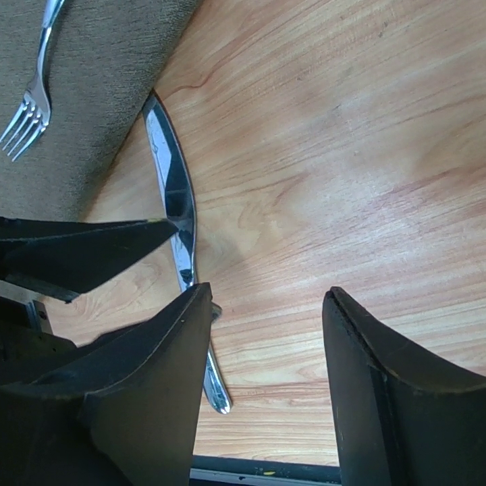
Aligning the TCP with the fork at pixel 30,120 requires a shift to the left.
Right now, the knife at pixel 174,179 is 0.120m from the gripper tips.
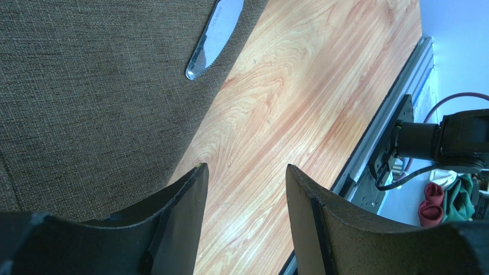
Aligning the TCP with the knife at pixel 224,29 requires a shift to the left.
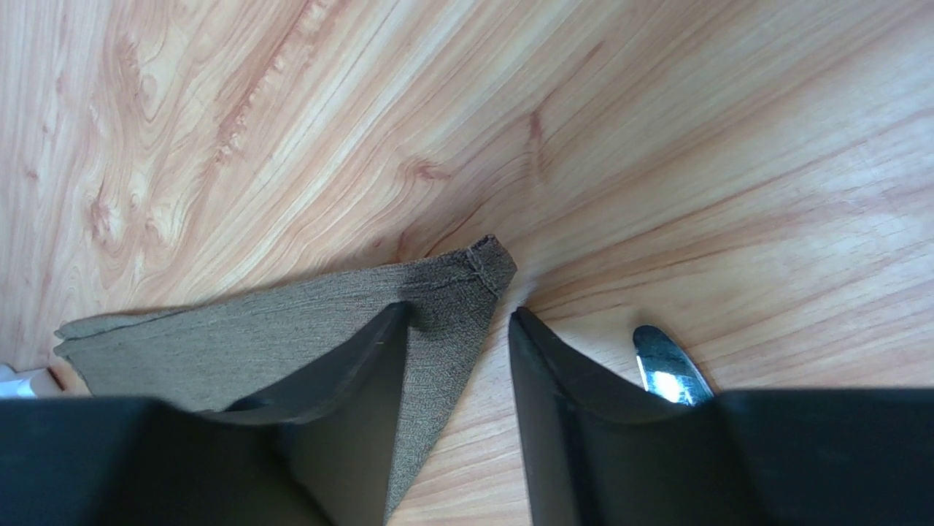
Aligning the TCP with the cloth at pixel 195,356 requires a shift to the left.
